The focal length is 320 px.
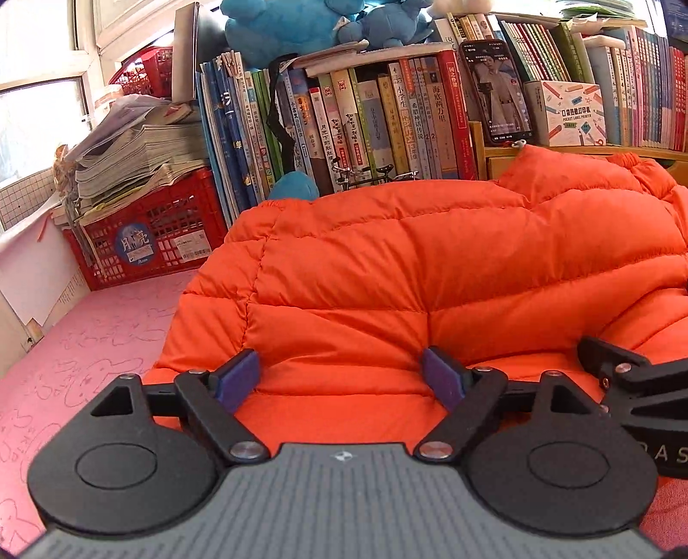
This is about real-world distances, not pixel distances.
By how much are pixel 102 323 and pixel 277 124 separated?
37.0 cm

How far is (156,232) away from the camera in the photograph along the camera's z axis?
0.45m

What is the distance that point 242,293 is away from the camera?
173 mm

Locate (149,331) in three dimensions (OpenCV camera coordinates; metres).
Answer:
(-0.218, 0.059, 0.313)

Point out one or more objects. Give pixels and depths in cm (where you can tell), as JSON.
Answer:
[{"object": "orange puffer jacket", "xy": [430, 267], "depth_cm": 16.0}, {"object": "bright window", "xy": [38, 107]}, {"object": "pink mat", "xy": [94, 344], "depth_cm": 31.2}, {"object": "red crate", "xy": [145, 240], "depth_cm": 45.3}]

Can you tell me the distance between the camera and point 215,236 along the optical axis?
0.43 metres

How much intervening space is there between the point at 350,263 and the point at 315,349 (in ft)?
0.16

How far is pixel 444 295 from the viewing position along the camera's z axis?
157mm

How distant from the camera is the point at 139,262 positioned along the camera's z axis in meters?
0.47

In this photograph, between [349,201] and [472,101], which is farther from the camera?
[472,101]

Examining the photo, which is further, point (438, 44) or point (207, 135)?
point (207, 135)

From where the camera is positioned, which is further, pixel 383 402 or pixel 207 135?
pixel 207 135

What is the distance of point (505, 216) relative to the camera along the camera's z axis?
15.7 cm

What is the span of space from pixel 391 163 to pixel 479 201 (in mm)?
293

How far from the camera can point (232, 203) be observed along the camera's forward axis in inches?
16.74

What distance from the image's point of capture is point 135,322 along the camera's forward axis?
13.46 inches

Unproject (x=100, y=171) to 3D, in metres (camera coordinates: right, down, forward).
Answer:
(-0.368, -0.163, 0.364)

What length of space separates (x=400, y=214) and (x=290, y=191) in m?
0.25
